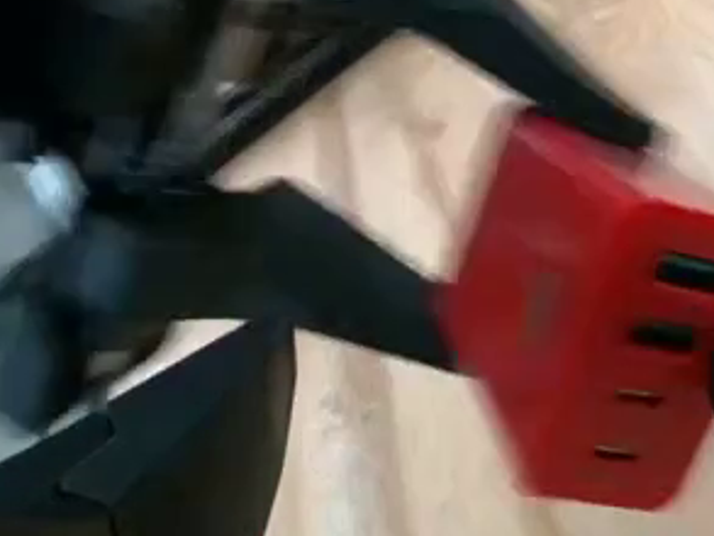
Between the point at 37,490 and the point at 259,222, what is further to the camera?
the point at 259,222

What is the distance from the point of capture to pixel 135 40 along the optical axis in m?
0.139

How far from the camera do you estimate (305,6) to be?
0.539m

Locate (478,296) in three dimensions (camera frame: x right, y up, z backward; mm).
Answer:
(21, -5, -131)

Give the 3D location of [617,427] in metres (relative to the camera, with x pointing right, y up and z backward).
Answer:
(0.036, -0.022, -0.107)

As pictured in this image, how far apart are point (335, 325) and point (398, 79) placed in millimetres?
365

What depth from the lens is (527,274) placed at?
116 mm

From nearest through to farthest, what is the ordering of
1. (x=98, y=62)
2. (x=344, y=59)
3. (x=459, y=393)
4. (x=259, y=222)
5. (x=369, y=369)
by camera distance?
1. (x=98, y=62)
2. (x=259, y=222)
3. (x=459, y=393)
4. (x=369, y=369)
5. (x=344, y=59)

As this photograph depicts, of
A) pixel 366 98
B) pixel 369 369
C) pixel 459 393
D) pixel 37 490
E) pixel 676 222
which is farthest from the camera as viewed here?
pixel 366 98

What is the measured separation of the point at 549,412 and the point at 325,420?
0.738 ft

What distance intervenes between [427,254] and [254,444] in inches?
10.34

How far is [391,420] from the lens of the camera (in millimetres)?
298

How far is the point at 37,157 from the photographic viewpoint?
15.3cm

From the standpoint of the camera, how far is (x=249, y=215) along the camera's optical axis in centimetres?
16.5

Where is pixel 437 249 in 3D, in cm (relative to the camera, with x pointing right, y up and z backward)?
(3.6, 0.8, -34.6)

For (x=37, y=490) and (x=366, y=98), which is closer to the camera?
(x=37, y=490)

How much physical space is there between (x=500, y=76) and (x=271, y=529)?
23.0cm

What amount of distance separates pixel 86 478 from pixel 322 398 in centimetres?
27.3

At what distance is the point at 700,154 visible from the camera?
10.71 inches

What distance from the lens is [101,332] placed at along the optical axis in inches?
6.04

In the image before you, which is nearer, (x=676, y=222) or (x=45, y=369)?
(x=676, y=222)

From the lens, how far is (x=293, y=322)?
14.6 cm

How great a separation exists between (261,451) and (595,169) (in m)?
0.056
